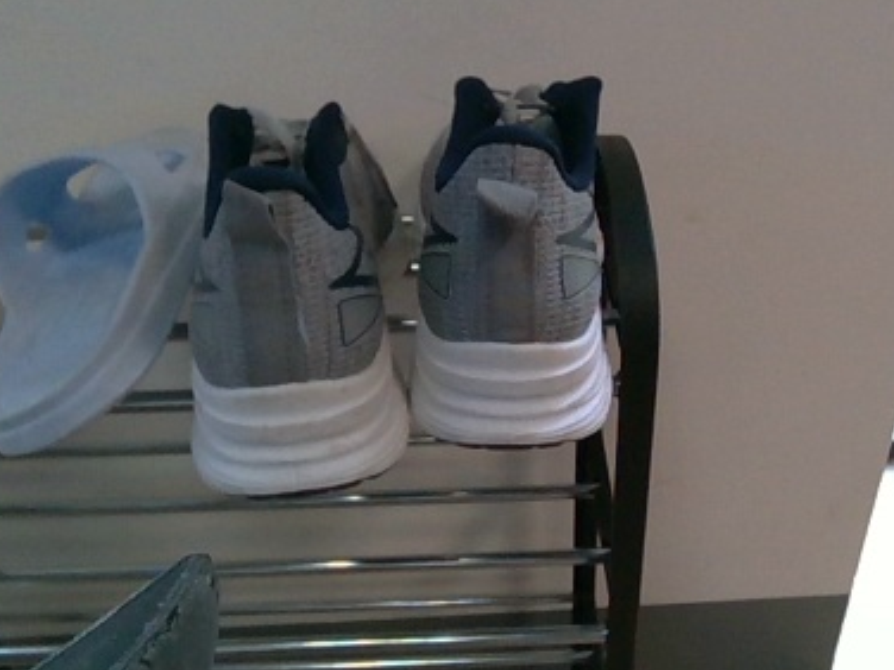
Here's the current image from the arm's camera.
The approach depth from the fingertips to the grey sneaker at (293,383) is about 215 mm.
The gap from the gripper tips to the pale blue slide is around 375 mm.
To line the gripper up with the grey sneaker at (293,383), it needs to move 95 mm left.
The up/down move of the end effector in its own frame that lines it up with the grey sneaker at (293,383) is 101 mm down.
